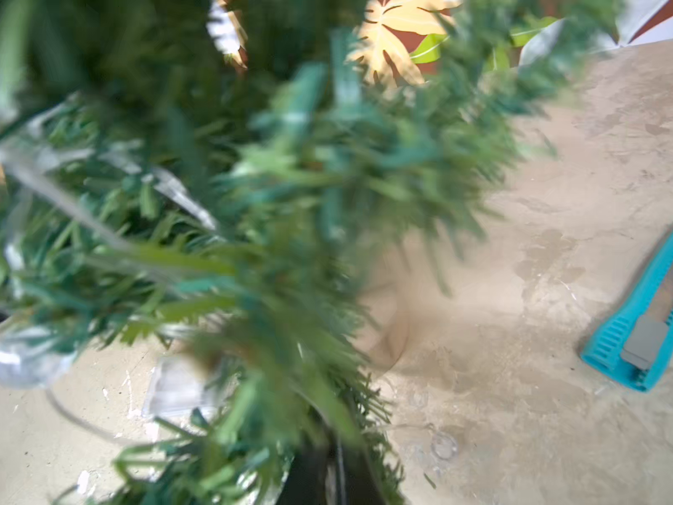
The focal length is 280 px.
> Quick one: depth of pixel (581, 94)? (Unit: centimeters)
35.2 centimeters
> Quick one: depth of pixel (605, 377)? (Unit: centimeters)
19.4 centimeters
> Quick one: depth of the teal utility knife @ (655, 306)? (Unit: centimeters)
20.2 centimeters
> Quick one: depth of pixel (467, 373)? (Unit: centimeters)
21.6 centimeters
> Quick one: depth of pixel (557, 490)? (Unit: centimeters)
17.1 centimeters
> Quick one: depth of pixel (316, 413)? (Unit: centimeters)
7.3 centimeters
